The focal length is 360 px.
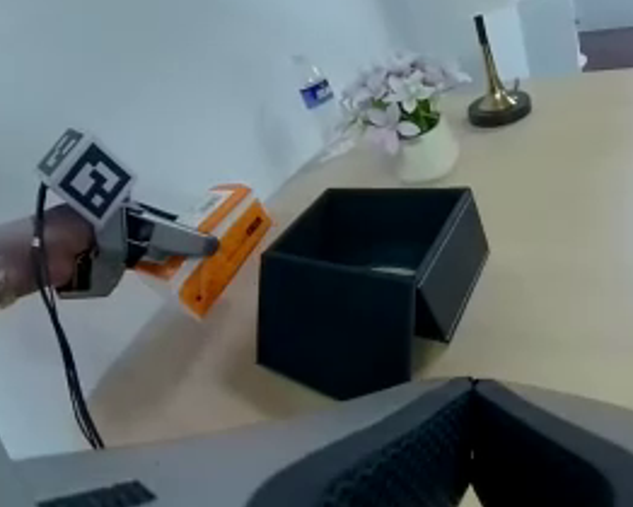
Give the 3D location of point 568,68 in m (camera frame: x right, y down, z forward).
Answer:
(1.139, -0.903, 1.309)

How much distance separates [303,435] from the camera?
0.284 feet

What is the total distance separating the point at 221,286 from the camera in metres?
0.456

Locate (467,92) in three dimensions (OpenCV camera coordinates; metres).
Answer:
(0.332, -0.383, 0.760)

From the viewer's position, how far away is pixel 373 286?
1.000 ft

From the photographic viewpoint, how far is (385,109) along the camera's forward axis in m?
0.473

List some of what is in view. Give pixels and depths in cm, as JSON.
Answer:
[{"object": "container", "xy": [356, 293], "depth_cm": 31.9}]

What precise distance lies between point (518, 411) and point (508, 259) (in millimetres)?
312

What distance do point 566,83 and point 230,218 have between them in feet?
2.257

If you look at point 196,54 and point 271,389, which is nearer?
point 271,389

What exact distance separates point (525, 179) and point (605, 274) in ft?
0.674

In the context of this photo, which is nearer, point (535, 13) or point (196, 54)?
point (196, 54)

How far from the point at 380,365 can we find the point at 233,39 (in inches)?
26.58

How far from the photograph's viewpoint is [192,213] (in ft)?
1.579

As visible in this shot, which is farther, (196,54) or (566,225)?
(196,54)

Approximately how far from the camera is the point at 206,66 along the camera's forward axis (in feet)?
2.195

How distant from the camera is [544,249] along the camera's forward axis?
331 millimetres

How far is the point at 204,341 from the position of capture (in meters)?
0.521
